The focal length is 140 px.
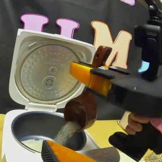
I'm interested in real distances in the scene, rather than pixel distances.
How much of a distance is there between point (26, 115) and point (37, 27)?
532 mm

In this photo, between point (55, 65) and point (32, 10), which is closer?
point (55, 65)

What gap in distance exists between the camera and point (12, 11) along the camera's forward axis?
0.58 metres

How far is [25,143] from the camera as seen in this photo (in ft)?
1.11

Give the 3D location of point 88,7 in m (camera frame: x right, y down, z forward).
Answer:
(0.098, -0.465, 0.718)

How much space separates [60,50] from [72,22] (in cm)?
43.6

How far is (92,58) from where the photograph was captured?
1.280 ft

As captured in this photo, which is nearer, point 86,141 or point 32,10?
point 86,141

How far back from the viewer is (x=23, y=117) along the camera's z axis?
12.62 inches

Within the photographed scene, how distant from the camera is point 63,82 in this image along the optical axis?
0.40 meters

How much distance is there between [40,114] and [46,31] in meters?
0.50

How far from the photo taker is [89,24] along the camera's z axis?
28.82 inches

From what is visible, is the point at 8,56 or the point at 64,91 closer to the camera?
the point at 64,91

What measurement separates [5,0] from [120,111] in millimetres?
1062

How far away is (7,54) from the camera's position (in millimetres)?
586

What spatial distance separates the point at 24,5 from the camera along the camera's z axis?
23.82 inches

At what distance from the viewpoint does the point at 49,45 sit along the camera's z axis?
1.081 ft

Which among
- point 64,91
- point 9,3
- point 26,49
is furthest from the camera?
point 9,3

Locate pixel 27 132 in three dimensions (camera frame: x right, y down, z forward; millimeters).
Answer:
(-143, 172, 358)

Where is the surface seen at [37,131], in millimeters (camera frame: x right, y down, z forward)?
(-121, 177, 382)

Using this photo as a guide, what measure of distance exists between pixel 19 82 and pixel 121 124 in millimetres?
711

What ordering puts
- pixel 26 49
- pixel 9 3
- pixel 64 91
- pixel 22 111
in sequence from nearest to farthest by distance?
pixel 26 49 → pixel 22 111 → pixel 64 91 → pixel 9 3

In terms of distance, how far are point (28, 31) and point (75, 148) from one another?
33.3cm
